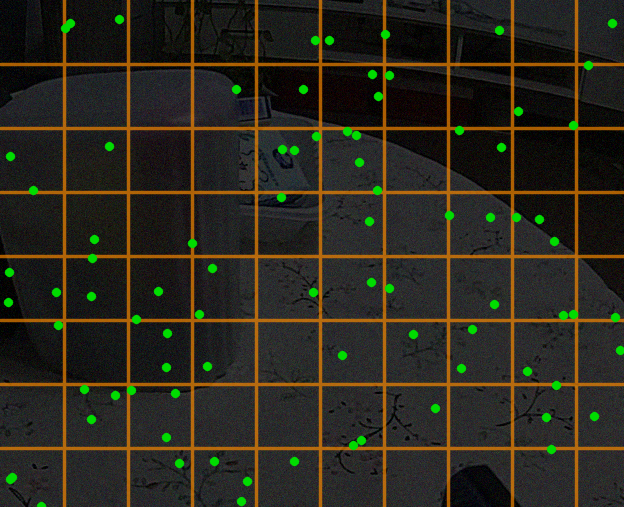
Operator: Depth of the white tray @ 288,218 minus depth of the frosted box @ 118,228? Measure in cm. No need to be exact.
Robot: 14
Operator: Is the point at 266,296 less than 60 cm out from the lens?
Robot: Yes
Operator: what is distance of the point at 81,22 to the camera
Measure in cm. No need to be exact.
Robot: 173
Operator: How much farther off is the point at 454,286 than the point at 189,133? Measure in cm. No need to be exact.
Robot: 15
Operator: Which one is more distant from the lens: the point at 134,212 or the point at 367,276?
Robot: point at 367,276
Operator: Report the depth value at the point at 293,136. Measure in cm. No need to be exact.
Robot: 52
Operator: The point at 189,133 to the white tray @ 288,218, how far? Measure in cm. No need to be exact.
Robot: 15
